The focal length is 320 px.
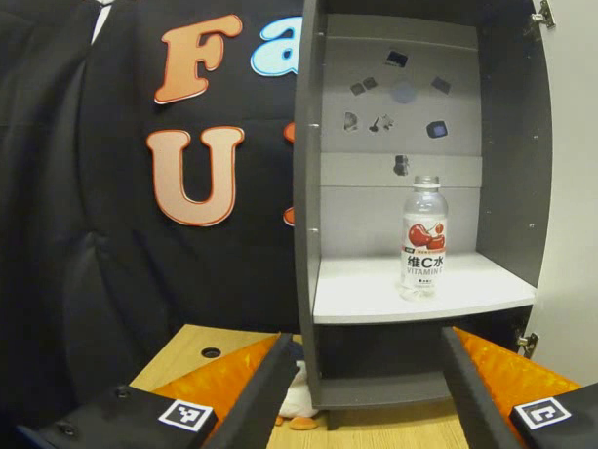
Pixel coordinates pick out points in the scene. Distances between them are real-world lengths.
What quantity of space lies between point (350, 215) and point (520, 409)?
1.950ft

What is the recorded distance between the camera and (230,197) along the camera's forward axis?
0.857 m

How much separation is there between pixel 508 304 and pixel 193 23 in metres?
1.170

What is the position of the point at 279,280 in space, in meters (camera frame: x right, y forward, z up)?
(-0.060, 0.891, -0.184)

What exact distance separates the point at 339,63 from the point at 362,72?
0.054 m

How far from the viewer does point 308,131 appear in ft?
1.156

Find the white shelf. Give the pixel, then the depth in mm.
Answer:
(367,299), 442 mm

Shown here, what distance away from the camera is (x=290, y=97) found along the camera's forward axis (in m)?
0.789

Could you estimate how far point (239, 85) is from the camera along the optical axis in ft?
2.632

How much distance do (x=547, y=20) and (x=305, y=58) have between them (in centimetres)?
37.6

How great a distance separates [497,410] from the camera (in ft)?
0.227

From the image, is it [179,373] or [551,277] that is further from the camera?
[179,373]

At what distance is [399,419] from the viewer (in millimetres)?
509

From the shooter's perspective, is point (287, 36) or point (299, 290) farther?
point (287, 36)

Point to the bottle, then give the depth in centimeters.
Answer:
[423, 236], 39.0 centimeters

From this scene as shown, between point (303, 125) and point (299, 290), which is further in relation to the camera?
point (299, 290)

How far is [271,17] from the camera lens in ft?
2.489

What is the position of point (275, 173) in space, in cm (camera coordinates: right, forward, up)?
(-6.5, 82.3, 15.3)

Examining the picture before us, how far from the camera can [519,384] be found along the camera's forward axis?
0.079 m
